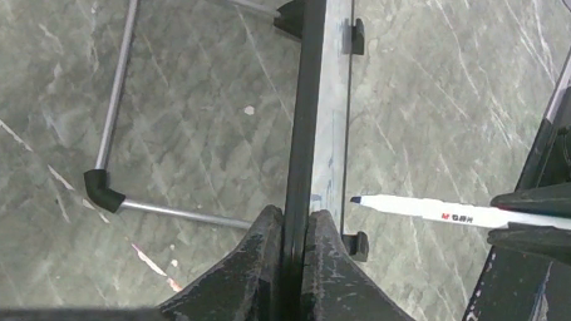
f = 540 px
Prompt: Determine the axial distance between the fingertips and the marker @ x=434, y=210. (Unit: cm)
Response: Still 5.8 cm.

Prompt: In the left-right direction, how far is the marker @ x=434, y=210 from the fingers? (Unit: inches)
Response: Close to 2.3 in right.

